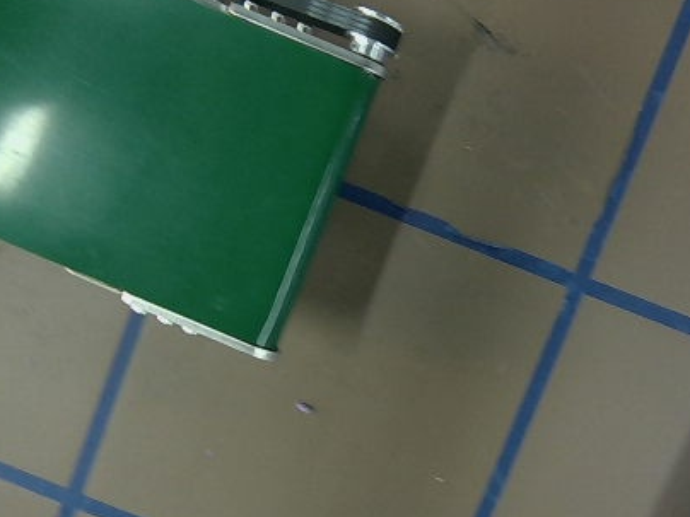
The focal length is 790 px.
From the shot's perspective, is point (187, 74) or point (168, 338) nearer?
point (187, 74)

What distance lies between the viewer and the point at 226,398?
48.6 cm

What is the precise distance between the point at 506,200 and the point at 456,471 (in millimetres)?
168

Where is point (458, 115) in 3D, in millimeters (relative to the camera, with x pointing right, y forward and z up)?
(66, 460, 84)

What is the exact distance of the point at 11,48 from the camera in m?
0.411

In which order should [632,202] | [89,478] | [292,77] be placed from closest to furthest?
[292,77] < [632,202] < [89,478]

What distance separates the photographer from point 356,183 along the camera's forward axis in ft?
1.535

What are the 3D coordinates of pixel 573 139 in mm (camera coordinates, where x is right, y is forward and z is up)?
(133, 455, 70)

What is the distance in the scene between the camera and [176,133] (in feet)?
1.332

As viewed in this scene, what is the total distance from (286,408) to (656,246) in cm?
24.2

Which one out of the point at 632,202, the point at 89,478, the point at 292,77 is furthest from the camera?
the point at 89,478

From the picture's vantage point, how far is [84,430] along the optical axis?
0.496 m

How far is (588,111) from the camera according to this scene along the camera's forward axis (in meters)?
0.453

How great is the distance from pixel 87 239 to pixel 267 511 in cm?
20.0

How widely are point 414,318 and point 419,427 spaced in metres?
0.067

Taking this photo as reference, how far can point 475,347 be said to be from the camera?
470 millimetres

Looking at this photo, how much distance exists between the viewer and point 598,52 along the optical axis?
45.0 centimetres

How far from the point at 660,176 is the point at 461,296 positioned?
135 millimetres

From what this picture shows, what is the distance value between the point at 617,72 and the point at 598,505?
260 mm

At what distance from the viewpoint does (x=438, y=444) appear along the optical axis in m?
0.476

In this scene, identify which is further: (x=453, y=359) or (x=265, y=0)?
(x=453, y=359)

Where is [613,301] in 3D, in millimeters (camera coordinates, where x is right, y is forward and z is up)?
(160, 460, -25)
